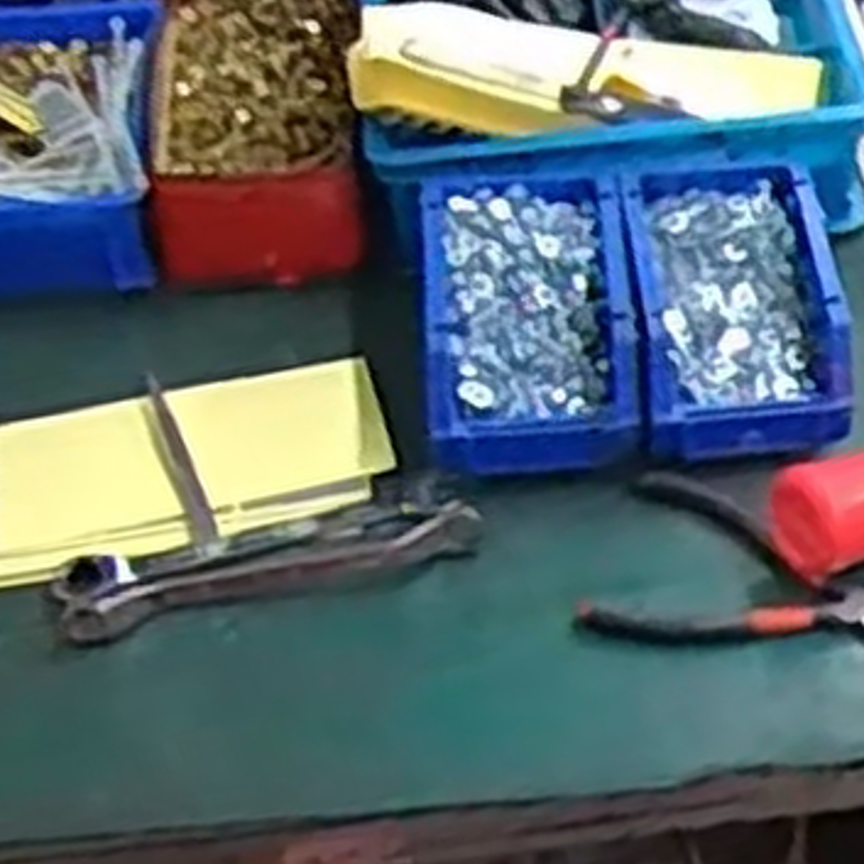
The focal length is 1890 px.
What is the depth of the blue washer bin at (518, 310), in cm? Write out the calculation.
Opposite edges: (529, 176), (529, 476)
Actual span across the view ≈ 15.4 cm
Apparent span = 476 - 176 = 300 px
Depth = focal length * actual span / apparent span = 1890 * 15.4 / 300 = 97.0 cm
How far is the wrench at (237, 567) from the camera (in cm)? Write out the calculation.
Opposite edges: (52, 608), (481, 525)
Actual span across the view ≈ 20.5 cm
Apparent span = sqrt((481 - 52)^2 + (608 - 525)^2) = 437 px
Depth = focal length * actual span / apparent span = 1890 * 20.5 / 437 = 88.7 cm
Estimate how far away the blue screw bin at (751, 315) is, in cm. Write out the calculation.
Opposite edges: (736, 166), (736, 460)
Actual span across the view ≈ 15.3 cm
Apparent span = 460 - 166 = 294 px
Depth = focal length * actual span / apparent span = 1890 * 15.3 / 294 = 98.4 cm
